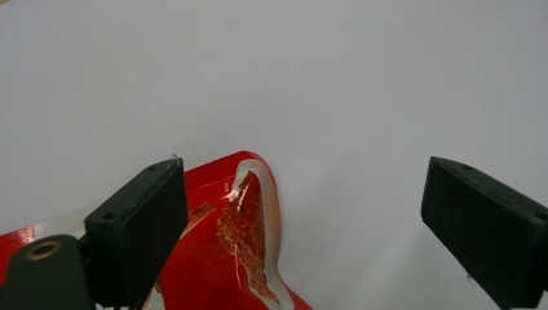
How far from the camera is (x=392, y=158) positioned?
0.523 feet

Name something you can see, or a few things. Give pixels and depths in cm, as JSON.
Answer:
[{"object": "glossy red packet", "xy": [226, 257], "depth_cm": 10.8}]

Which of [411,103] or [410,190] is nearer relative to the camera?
[410,190]

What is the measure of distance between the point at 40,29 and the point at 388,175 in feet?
1.046

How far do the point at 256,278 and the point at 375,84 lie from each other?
147 millimetres

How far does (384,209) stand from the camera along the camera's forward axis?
5.64 inches

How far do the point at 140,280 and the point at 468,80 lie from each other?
21.9 cm

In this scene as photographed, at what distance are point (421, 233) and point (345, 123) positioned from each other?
2.95 inches

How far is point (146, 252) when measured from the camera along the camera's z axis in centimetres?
7.1

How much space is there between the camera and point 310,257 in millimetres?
133

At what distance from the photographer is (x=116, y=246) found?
0.199ft

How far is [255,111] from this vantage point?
185 mm

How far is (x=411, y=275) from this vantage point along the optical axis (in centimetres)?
12.6

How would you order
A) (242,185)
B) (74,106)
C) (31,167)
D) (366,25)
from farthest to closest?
(366,25), (74,106), (31,167), (242,185)

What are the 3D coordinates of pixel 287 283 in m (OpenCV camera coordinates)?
(0.006, 0.059, 0.127)

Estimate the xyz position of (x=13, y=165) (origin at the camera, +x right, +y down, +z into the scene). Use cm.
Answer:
(-16.2, 0.7, 17.3)

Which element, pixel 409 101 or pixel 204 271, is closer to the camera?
pixel 204 271

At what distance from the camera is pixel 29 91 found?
0.209 m
